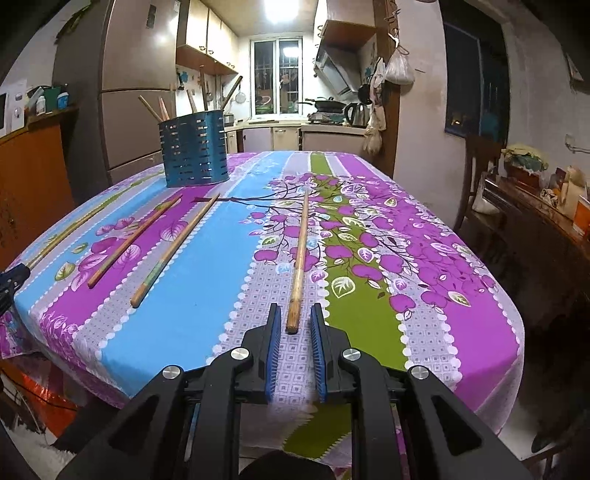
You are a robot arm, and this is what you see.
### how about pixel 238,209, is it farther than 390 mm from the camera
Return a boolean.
False

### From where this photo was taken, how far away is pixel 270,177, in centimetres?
Roughly 40.3 cm.

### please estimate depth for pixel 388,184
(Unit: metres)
Roughly 0.377 m.

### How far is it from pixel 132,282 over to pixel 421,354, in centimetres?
Roughly 21.8 cm.

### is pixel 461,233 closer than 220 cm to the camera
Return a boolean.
True

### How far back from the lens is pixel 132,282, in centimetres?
Roughly 15.8 cm.

